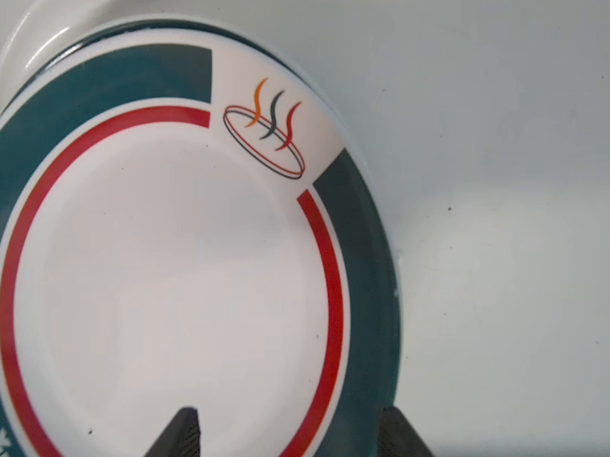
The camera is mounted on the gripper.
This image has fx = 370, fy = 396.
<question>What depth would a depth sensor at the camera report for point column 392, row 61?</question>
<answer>15.5 centimetres</answer>
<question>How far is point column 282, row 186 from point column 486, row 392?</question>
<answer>11.1 centimetres</answer>
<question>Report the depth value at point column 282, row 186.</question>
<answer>13.9 centimetres</answer>
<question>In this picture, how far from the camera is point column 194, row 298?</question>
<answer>15.2 centimetres</answer>
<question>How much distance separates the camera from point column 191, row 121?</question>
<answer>14.5 centimetres</answer>
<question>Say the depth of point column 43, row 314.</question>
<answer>16.1 centimetres</answer>
